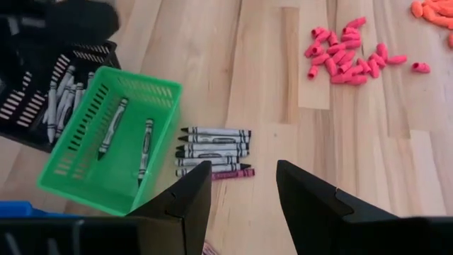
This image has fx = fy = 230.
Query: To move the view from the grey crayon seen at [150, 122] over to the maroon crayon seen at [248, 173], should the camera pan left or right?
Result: Right
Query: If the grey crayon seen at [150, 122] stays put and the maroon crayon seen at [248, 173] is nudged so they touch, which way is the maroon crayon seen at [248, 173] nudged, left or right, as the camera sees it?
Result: Left
